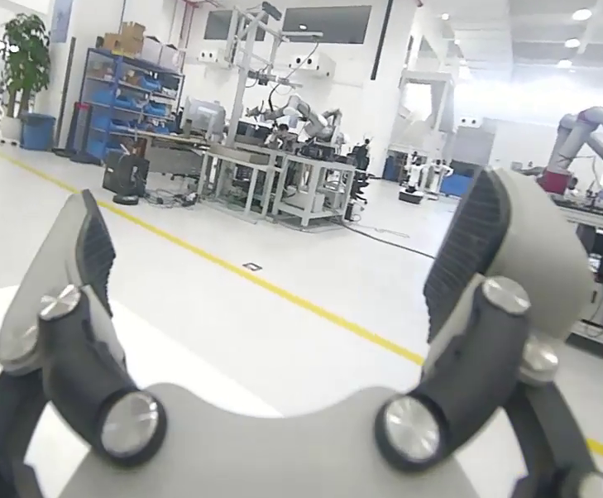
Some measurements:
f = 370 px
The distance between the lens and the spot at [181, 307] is 2.04 metres.
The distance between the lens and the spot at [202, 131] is 4.28 metres.
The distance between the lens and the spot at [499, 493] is 1.47 metres.
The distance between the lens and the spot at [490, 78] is 6.60 metres.
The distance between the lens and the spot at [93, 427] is 0.07 metres.
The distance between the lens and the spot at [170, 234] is 2.97 metres.
